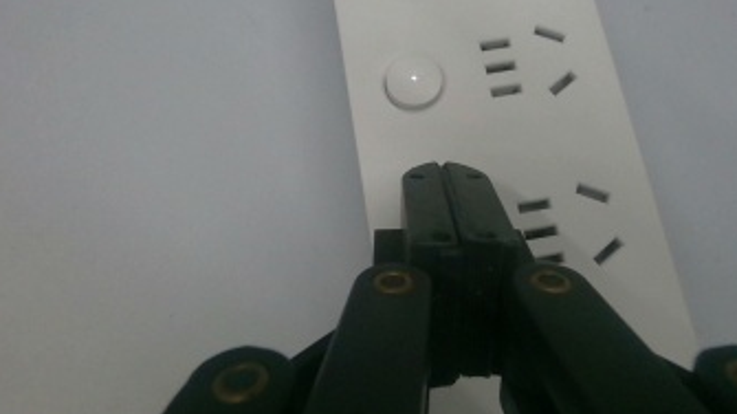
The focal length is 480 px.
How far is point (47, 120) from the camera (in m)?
0.152
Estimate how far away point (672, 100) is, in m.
0.149
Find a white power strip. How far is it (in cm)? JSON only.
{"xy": [485, 82], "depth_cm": 11.7}
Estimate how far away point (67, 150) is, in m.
0.150
